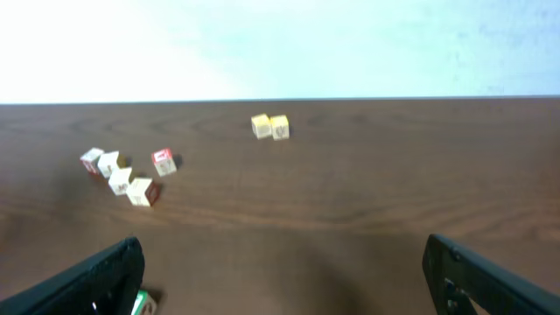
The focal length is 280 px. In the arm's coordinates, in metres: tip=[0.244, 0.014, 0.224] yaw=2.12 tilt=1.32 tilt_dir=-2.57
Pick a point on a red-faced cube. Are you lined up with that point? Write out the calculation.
Red-faced cube: pixel (162, 157)
Going straight down, the gripper lands: below the image
Offset right in the image ≈ -0.206 m
Offset up in the image ≈ 0.302 m
Image right, in the arm's axes = (cos(yaw), sin(yaw)) = (cos(2.12), sin(2.12)) = (-0.522, 0.853)
Image up, in the arm's axes = (-sin(yaw), cos(yaw)) = (-0.853, -0.522)
Move = offset right × image right + offset up × image up = -0.206 × (-0.522, 0.853) + 0.302 × (-0.853, -0.522) = (-0.150, -0.333) m
New position = tip + move = (0.244, 0.014) + (-0.150, -0.333) = (0.094, -0.319) m
Distance to move = √((-0.150)² + (-0.333)²) = 0.365 m
Lined up (within 0.02 m)? 0.365 ≥ 0.02, so no
